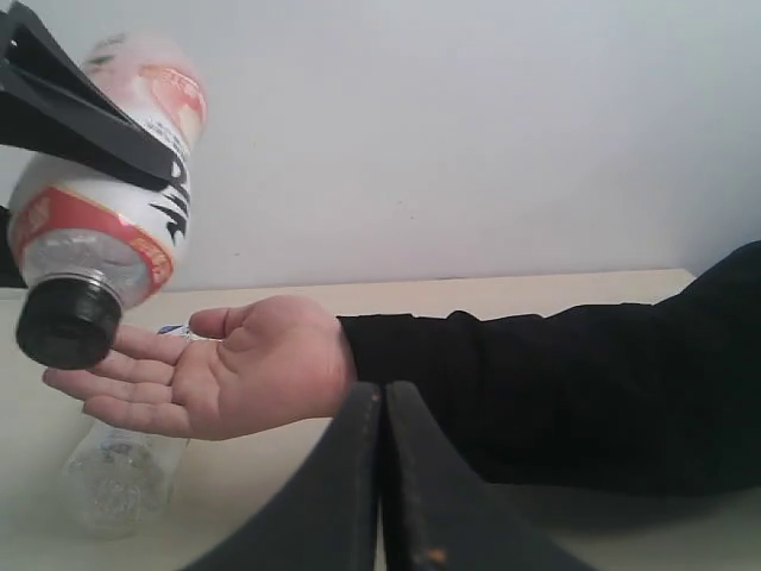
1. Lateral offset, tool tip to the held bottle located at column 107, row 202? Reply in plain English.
Measured sideways from the fingers, the position of the held bottle located at column 107, row 202 is 8.6cm to the left.
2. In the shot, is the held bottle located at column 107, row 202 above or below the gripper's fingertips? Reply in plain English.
The held bottle located at column 107, row 202 appears above the gripper's fingertips in the shot.
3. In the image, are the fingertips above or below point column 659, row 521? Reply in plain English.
The fingertips appear above point column 659, row 521 in the image.
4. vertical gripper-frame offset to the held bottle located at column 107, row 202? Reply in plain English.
Measured in the wrist cam image, the held bottle located at column 107, row 202's vertical distance from the end effector's aim line is 2.6cm up.
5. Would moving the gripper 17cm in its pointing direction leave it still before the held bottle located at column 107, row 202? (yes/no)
no
